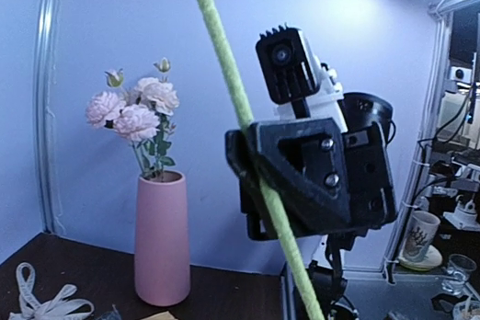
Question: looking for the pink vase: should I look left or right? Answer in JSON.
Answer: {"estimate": "left"}

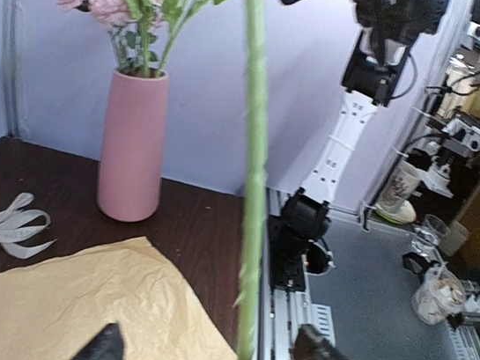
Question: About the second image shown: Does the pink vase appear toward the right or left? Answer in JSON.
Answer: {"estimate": "left"}

